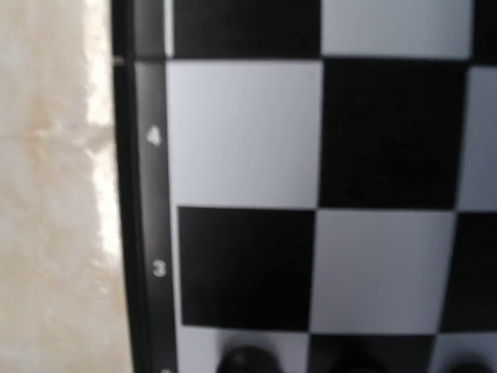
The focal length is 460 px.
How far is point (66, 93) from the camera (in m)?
0.118
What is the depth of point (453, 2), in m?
0.086
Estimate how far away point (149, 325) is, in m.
0.111
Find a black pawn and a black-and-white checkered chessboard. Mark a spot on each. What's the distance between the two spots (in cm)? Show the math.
Black pawn: at (246, 359), depth ~ 10.9 cm
Black-and-white checkered chessboard: at (339, 77), depth ~ 9.3 cm
Offset in the image plane ~ 6.9 cm
Depth offset = 10.9 - 9.3 = 1.6 cm
Straight-line distance = sqrt(offset in the image plane**2 + depth offset**2) = sqrt(6.9**2 + 1.6**2) = 7.1 cm
